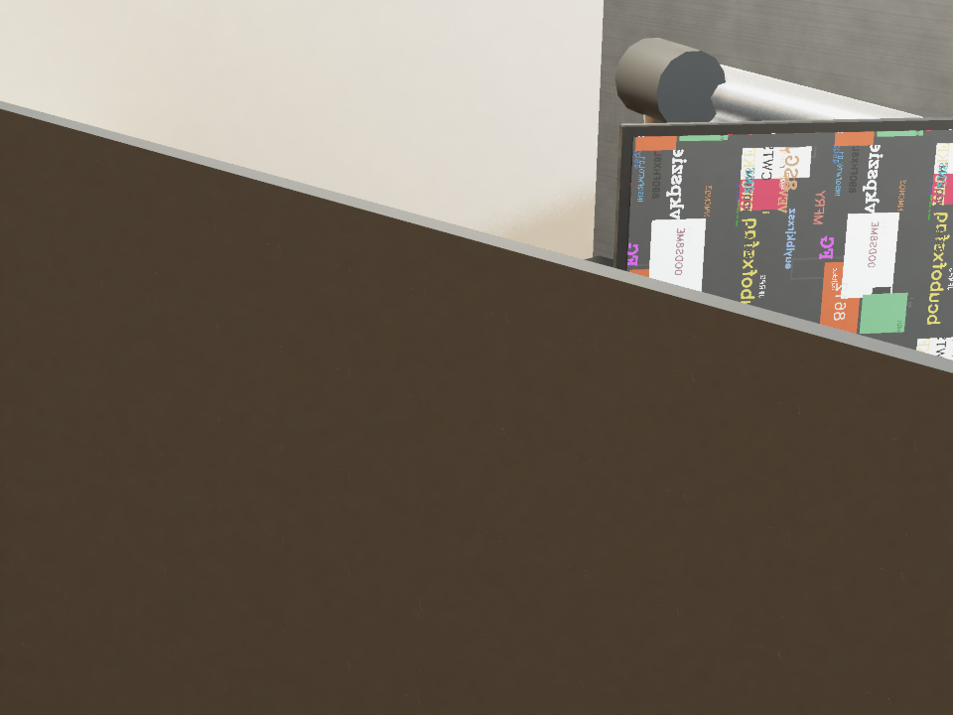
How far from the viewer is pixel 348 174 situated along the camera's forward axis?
6.224m

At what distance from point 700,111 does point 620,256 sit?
0.375 meters

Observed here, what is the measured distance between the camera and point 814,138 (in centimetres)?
151.4

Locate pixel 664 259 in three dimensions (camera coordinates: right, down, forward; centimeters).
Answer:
(14.9, -7.8, 151.9)

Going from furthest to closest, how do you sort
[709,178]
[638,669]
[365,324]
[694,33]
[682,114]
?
[694,33] > [682,114] > [709,178] > [365,324] > [638,669]

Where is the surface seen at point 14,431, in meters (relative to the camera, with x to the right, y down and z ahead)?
(-0.430, 0.069, 1.783)

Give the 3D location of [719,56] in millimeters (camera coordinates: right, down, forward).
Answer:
(323, -401, 2548)

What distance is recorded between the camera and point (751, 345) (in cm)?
113.5

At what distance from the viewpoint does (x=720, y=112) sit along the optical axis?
1844 mm

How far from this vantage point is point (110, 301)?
1621 millimetres

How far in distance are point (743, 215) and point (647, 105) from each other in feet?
1.125

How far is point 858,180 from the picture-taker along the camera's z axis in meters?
1.533

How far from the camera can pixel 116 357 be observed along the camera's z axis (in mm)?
1632

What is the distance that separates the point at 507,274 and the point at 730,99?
639 millimetres

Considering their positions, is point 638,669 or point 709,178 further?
point 709,178

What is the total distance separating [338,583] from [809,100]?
70.7cm

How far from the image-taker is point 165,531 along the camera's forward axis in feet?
5.360

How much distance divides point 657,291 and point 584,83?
457.7 centimetres

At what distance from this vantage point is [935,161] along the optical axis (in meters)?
1.543

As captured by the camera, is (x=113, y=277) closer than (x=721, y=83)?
Yes

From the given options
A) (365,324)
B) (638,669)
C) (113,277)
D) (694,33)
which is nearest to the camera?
(638,669)

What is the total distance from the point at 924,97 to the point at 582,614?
4.112ft

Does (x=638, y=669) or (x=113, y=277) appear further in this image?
(x=113, y=277)
